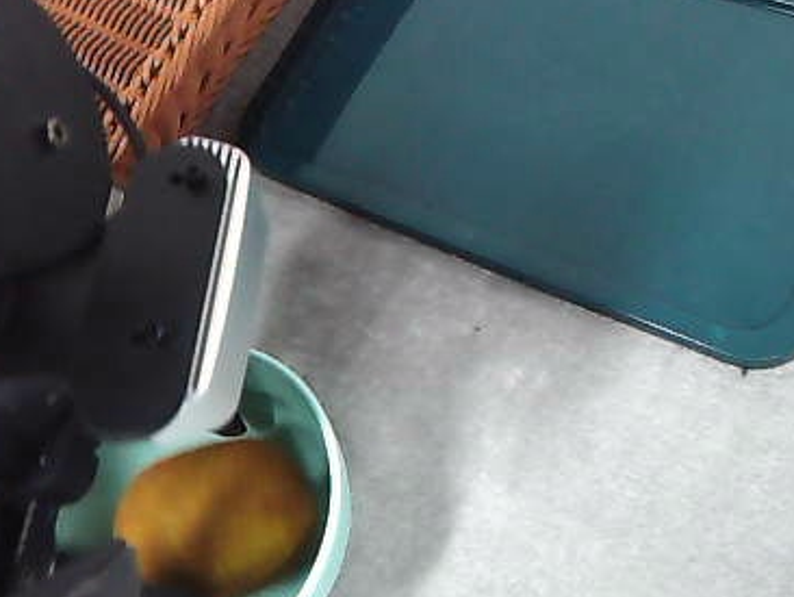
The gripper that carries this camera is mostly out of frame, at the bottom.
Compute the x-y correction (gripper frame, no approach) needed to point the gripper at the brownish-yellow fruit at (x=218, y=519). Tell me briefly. Go 8.7 cm to the left and 10.6 cm down.
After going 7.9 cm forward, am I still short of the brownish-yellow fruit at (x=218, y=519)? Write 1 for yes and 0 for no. 1
